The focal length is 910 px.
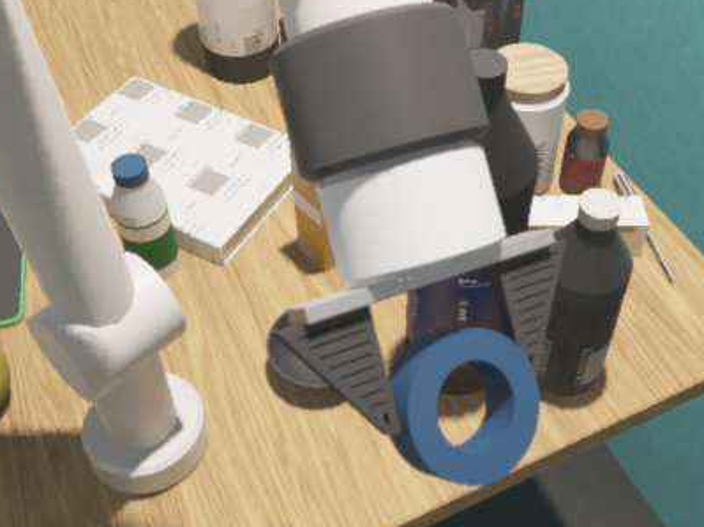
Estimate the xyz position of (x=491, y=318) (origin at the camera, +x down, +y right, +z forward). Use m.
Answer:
(0.041, 0.106, 0.686)

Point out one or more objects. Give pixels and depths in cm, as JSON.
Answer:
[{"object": "bottle", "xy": [143, 215], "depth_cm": 78.3}]

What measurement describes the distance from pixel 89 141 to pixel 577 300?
0.537 m

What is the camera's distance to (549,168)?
886 millimetres

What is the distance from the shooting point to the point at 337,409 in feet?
2.482

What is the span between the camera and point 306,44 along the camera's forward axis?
0.292 meters

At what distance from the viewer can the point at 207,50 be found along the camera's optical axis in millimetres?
1020

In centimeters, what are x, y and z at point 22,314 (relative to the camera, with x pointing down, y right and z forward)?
(4.4, -28.9, 82.2)

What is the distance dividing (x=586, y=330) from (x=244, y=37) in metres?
0.518

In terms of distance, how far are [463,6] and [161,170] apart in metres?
0.346

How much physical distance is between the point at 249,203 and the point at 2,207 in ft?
1.185

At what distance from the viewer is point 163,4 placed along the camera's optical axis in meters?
1.145

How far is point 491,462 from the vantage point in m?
0.320

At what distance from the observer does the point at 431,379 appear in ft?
1.024

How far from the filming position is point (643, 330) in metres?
0.798
